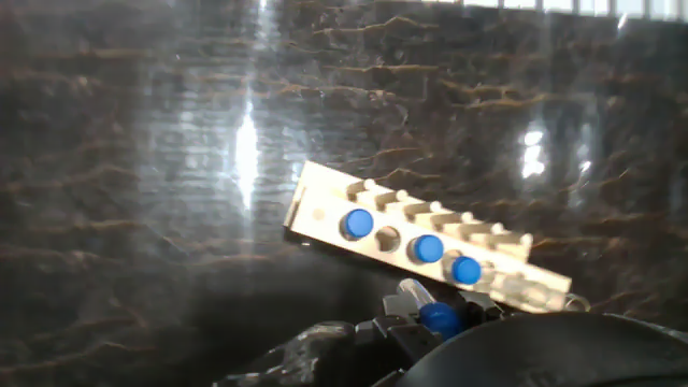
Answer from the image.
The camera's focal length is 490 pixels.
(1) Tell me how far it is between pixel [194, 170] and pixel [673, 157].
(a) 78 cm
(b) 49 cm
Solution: (b) 49 cm
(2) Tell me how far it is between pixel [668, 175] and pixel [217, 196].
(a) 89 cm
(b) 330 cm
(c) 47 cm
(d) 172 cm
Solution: (c) 47 cm
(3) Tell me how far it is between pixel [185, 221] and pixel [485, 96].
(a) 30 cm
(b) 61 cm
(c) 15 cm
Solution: (a) 30 cm
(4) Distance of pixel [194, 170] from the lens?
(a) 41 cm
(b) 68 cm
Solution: (a) 41 cm
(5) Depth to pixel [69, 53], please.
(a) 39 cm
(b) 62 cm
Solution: (a) 39 cm
